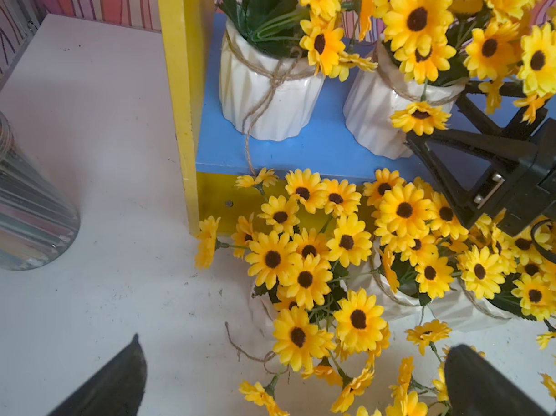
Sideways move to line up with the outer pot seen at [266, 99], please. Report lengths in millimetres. Left: 21 millimetres
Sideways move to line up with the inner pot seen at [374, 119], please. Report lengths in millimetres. Right: 73 millimetres
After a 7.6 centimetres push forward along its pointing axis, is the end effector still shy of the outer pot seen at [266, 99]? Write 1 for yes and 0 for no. 1
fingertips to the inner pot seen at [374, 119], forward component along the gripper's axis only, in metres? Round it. About 0.21 metres
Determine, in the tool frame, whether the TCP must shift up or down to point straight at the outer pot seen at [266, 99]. Up
